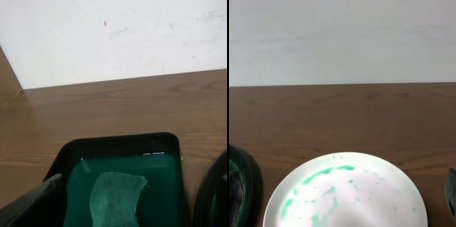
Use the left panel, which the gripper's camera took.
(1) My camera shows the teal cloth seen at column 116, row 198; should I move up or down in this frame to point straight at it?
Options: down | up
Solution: down
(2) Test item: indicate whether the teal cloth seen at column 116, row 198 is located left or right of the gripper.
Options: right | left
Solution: left
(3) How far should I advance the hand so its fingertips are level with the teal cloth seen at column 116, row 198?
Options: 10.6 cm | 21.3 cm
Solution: 10.6 cm
